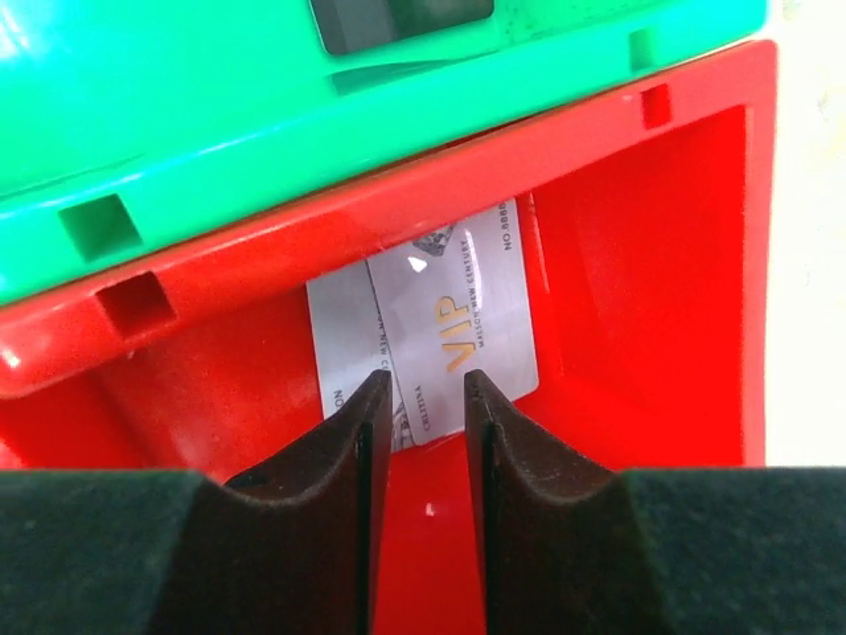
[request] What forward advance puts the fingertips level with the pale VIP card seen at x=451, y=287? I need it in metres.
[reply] 0.035
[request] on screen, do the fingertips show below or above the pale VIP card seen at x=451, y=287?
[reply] below
